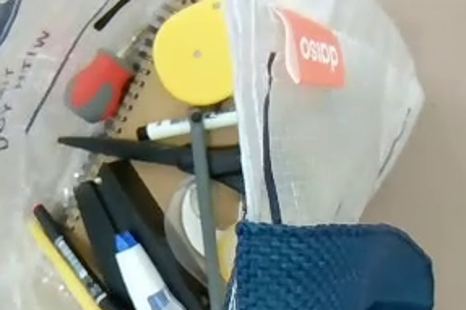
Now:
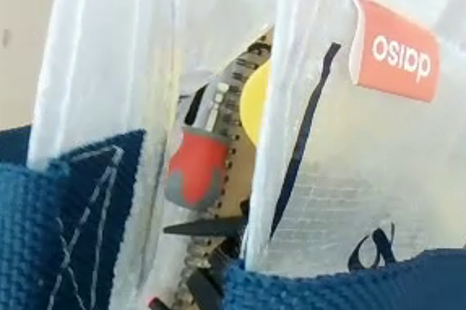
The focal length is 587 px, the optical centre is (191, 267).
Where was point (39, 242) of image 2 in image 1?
moved
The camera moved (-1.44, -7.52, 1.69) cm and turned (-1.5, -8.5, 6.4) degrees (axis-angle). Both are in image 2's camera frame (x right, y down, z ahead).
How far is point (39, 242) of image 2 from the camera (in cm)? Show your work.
Same point in image 1: it moved, so can't triangulate
Estimated depth ≈ 8.6 cm
